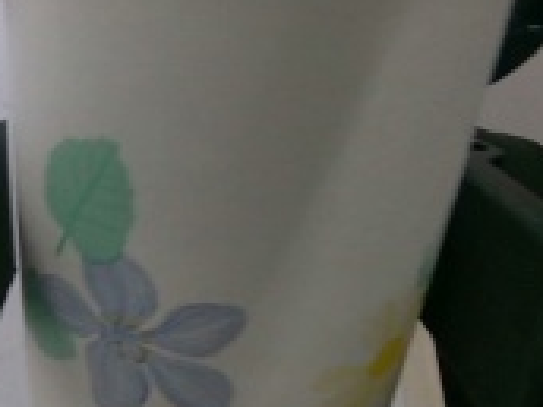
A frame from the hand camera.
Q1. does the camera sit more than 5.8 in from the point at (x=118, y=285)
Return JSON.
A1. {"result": false}

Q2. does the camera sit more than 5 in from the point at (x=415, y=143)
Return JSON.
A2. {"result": false}

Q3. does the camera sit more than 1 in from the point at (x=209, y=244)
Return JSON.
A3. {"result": true}

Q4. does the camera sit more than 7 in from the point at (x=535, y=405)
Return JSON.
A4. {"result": false}

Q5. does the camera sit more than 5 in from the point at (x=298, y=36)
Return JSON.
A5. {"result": false}

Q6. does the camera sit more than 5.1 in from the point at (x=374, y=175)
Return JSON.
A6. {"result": false}

